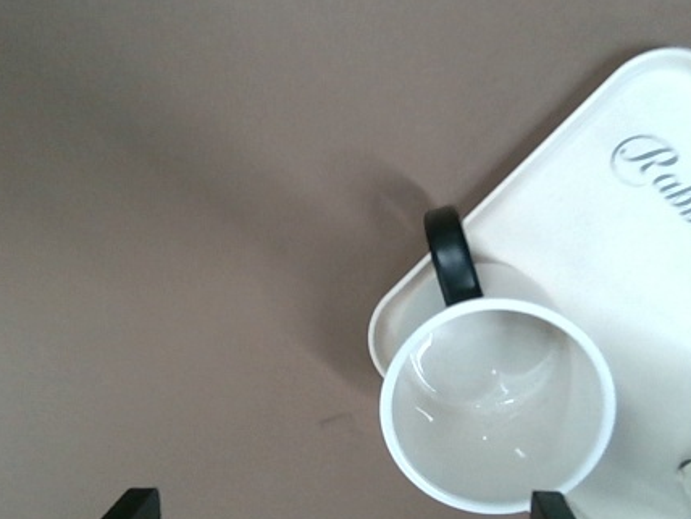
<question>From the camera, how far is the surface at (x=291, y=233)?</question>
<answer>It's 0.333 metres away.</answer>
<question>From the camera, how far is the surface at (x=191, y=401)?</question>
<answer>It's 0.361 metres away.</answer>
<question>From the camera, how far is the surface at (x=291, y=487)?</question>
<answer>It's 0.367 metres away.</answer>
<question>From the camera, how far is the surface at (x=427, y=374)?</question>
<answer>It's 0.336 metres away.</answer>
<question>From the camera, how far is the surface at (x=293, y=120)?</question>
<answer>It's 0.320 metres away.</answer>
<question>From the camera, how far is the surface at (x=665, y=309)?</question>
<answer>It's 0.316 metres away.</answer>
